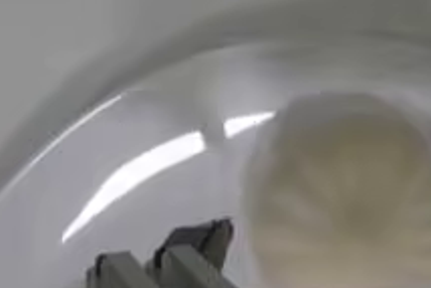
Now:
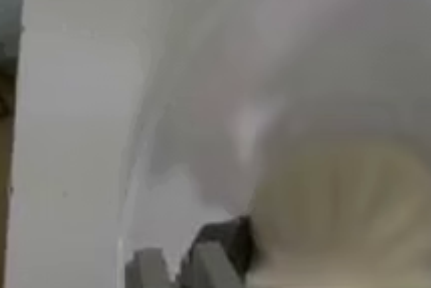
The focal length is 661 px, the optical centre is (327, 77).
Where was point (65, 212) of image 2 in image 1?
out of view
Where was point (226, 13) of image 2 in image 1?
out of view
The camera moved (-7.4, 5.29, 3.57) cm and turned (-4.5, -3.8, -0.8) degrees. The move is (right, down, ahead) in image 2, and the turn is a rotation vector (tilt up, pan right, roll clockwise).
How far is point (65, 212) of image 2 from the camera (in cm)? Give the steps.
Match in image 1: out of view, so can't triangulate
Depth by eye ≈ 25.1 cm
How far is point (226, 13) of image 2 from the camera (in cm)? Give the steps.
Match in image 1: out of view, so can't triangulate
Depth by eye ≈ 22.4 cm
